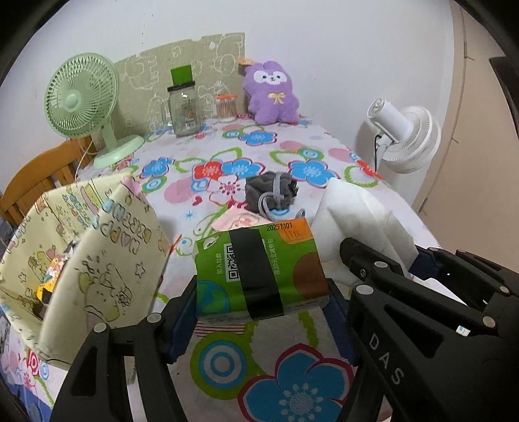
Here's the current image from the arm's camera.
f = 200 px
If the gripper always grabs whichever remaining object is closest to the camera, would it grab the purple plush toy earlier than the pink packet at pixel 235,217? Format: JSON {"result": "no"}
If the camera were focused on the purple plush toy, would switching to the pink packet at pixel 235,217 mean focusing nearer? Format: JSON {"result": "yes"}
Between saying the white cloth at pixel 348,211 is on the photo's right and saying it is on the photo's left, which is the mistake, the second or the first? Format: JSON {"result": "the second"}
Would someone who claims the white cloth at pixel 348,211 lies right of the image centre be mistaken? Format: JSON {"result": "no"}
